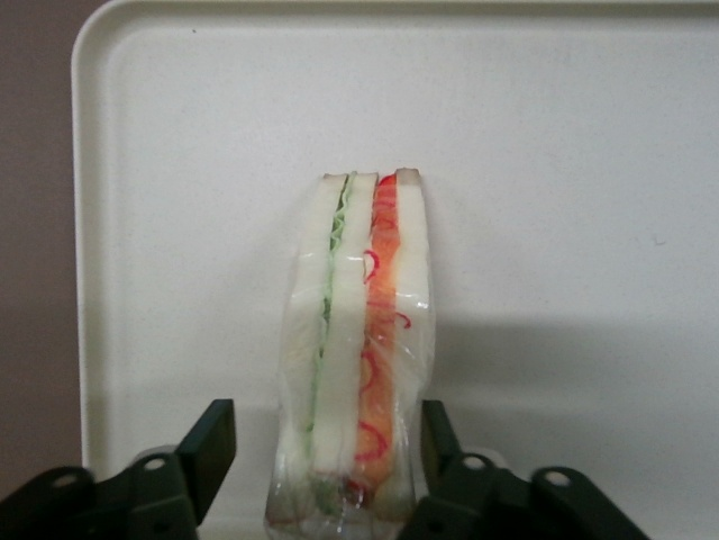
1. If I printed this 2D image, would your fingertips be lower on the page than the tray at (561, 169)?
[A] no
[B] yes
[B]
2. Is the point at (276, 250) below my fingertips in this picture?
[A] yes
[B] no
[B]
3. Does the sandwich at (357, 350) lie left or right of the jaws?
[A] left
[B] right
[B]
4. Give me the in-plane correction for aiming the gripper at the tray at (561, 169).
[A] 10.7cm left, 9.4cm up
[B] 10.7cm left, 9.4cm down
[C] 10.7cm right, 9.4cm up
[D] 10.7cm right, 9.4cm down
[C]
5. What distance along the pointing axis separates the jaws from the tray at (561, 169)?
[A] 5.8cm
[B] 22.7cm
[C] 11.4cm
[A]
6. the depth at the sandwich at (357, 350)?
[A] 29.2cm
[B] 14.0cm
[B]
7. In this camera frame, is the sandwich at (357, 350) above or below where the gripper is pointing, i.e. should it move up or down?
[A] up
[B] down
[A]
